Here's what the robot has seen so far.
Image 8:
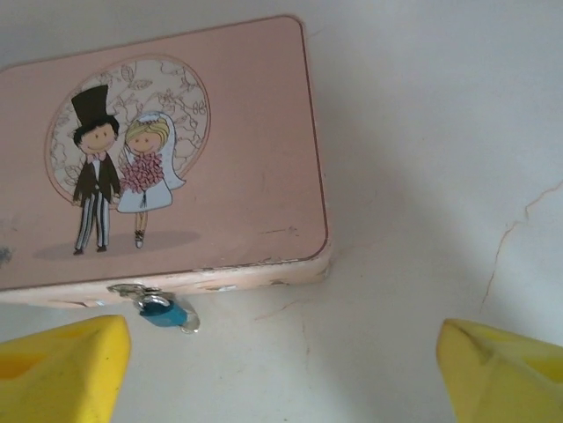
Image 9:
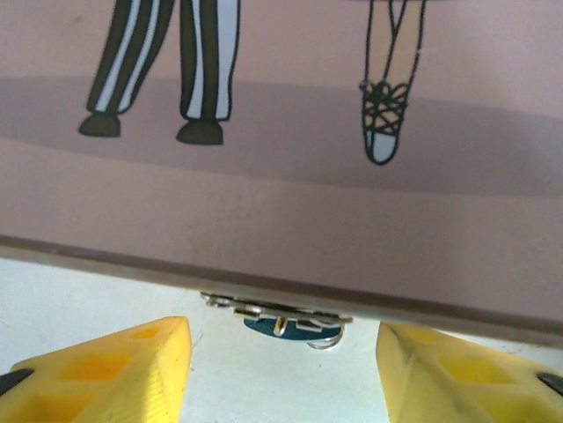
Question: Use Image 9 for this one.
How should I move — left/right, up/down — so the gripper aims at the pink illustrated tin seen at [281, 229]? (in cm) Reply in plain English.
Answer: 0.1 cm left and 5.0 cm up.

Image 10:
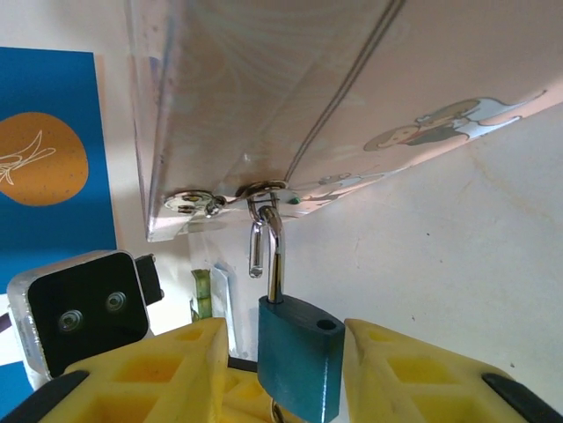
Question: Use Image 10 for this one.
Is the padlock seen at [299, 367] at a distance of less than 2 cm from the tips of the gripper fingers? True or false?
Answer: True

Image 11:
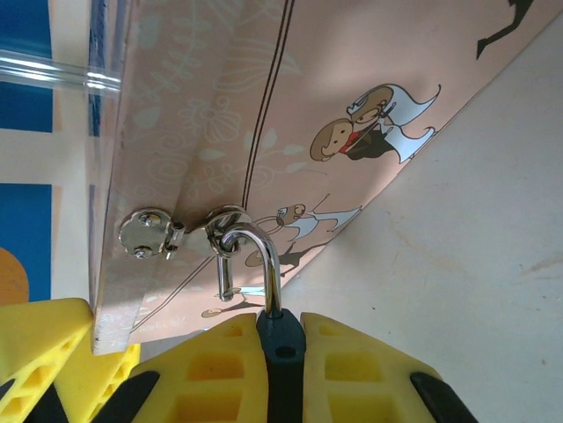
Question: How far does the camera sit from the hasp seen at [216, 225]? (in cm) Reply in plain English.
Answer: Estimated at 9.8 cm.

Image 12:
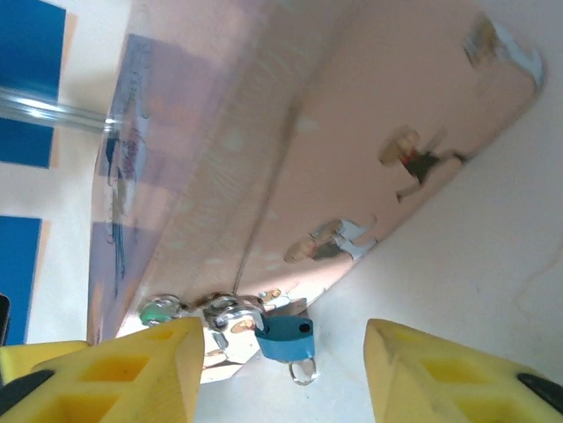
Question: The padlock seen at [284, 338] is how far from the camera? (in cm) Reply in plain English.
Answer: 13.9 cm or so.

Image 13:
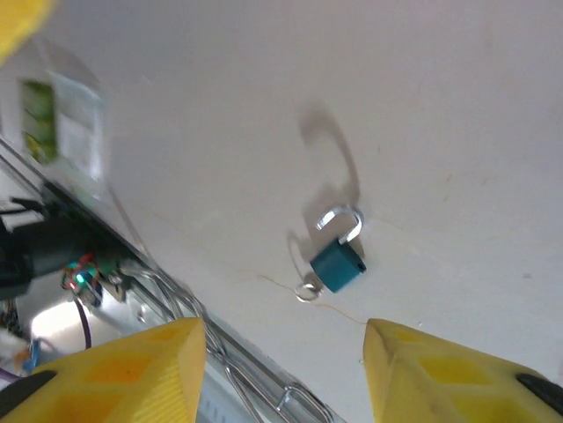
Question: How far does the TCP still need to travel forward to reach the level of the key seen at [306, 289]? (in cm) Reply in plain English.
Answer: About 11.1 cm along the axis.

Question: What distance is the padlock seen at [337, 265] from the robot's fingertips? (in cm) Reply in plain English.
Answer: About 10.6 cm from the padlock seen at [337, 265].

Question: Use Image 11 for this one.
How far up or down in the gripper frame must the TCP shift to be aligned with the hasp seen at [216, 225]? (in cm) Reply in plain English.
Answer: Move 2.4 cm up.

